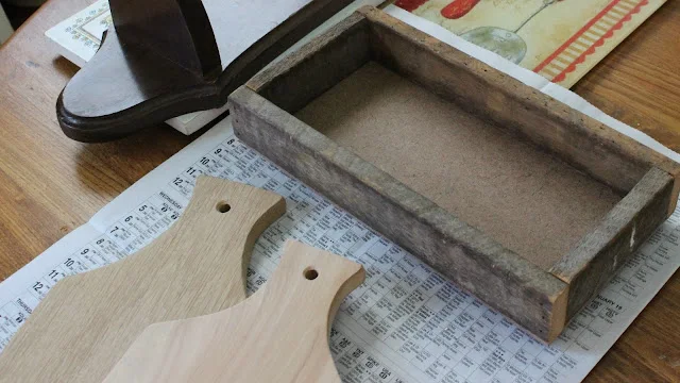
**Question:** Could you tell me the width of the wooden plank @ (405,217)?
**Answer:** about 3.9 centimetres

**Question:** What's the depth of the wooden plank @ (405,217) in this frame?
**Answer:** about 104.7 centimetres

